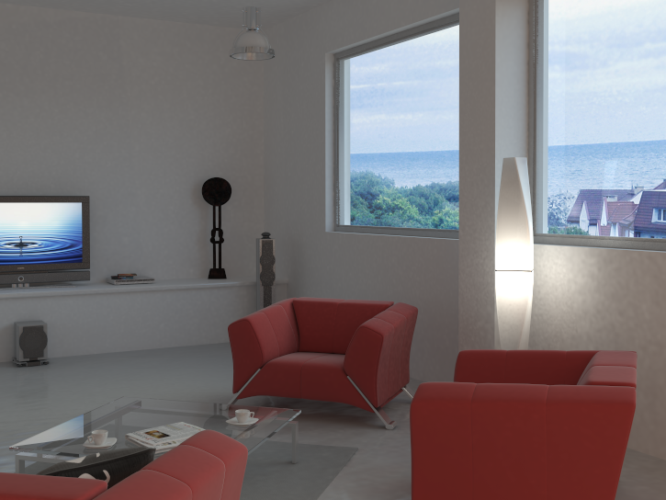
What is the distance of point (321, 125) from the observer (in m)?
8.25

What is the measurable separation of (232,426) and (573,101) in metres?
3.10

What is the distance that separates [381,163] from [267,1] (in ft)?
6.75

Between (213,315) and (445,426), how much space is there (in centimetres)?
541

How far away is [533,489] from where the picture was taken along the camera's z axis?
3459 mm

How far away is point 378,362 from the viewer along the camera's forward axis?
540 centimetres

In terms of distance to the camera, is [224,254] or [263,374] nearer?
[263,374]

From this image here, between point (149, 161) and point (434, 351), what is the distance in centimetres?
398

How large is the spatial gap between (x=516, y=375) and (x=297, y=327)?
7.67ft

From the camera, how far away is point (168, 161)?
352 inches

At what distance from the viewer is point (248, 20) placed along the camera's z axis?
662 centimetres

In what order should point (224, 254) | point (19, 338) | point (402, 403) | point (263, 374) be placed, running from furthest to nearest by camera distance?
1. point (224, 254)
2. point (19, 338)
3. point (402, 403)
4. point (263, 374)

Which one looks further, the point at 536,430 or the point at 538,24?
the point at 538,24

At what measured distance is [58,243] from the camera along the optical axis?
8173 mm

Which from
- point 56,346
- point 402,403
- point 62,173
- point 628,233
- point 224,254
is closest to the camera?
point 628,233

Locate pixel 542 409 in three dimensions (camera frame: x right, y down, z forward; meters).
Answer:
(0.86, 0.65, 3.38)

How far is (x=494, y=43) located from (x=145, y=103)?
4458 mm

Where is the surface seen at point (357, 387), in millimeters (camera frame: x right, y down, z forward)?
(164, 913, 5465)

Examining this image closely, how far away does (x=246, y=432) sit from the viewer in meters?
4.27

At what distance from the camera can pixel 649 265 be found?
4.84 meters

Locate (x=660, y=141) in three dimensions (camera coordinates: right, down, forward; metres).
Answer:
(1.95, -0.65, 4.89)

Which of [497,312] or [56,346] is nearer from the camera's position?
[497,312]

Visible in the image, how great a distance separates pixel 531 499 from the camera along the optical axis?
3463mm
